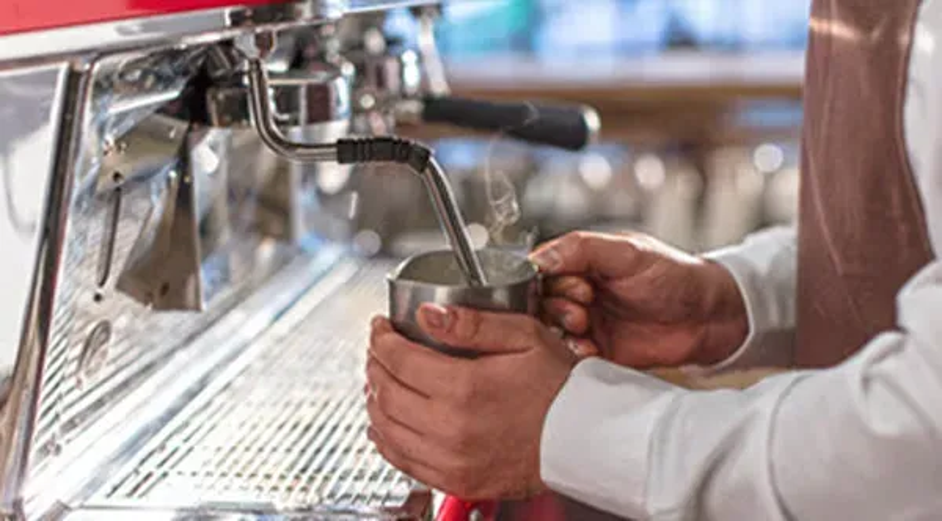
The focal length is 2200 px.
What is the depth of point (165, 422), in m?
1.381
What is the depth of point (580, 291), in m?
1.385
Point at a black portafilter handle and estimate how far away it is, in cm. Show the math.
Pixel: (518, 120)
Edges: (423, 107), (598, 129)
Apparent span = sqrt((598 - 423)^2 + (129 - 107)^2) = 176 px
True span ≈ 12.8 cm
Distance = focal length * true span / apparent span = 2200 * 12.8 / 176 = 160.0 cm
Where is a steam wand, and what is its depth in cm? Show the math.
Pixel: (371, 154)
Edges: (248, 88), (484, 273)
Apparent span = sqrt((484 - 248)^2 + (273 - 88)^2) = 300 px
True span ≈ 16.6 cm
Distance = focal length * true span / apparent span = 2200 * 16.6 / 300 = 121.7 cm
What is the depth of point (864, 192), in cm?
129.4
